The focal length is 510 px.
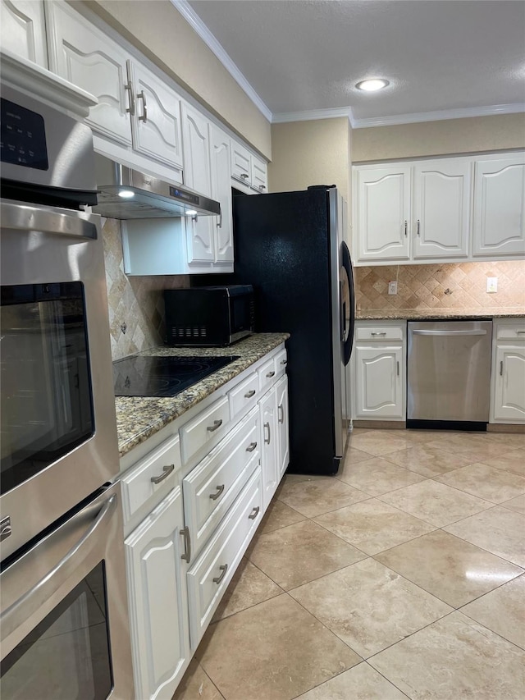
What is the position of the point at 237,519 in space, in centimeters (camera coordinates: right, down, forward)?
(-10, 69, 208)

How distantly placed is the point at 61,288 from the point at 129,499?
0.55 metres

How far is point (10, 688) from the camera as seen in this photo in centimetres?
78

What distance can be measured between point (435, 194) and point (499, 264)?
2.66ft

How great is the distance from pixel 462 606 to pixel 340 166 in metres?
2.92

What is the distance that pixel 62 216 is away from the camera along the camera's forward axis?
857 millimetres

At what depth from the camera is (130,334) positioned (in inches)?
94.7

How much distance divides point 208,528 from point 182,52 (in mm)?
1909

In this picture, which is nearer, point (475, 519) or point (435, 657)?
point (435, 657)

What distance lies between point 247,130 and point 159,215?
1.21 meters

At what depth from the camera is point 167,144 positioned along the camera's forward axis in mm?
2082

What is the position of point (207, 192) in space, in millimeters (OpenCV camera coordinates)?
(-278, -790, 2557)

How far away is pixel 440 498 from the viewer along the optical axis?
9.48ft

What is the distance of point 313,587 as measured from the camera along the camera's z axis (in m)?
2.11

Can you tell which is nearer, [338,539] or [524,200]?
[338,539]

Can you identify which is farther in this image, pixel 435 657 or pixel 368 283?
pixel 368 283

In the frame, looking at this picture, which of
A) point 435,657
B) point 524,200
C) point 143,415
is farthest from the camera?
point 524,200

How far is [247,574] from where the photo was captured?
222cm

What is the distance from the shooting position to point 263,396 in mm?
2541

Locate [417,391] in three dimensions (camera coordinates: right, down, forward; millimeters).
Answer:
(1232, 332, 4039)

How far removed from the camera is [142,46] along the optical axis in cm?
180

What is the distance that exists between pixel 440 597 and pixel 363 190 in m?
3.05

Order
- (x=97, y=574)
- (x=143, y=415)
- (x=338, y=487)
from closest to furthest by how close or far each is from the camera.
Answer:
(x=97, y=574)
(x=143, y=415)
(x=338, y=487)
